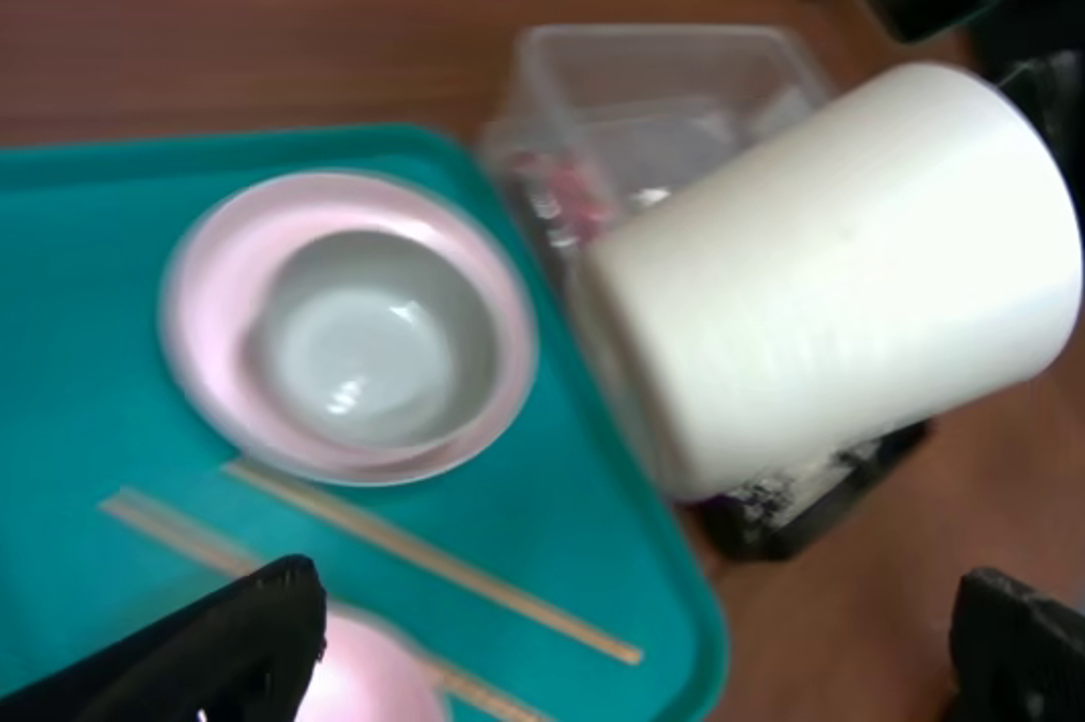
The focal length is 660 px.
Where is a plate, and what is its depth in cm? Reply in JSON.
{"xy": [213, 378], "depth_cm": 30.9}
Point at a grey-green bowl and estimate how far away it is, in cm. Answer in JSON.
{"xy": [366, 347], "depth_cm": 36.3}
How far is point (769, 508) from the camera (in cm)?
49.0
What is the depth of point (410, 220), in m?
0.403
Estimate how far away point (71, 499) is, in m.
0.271
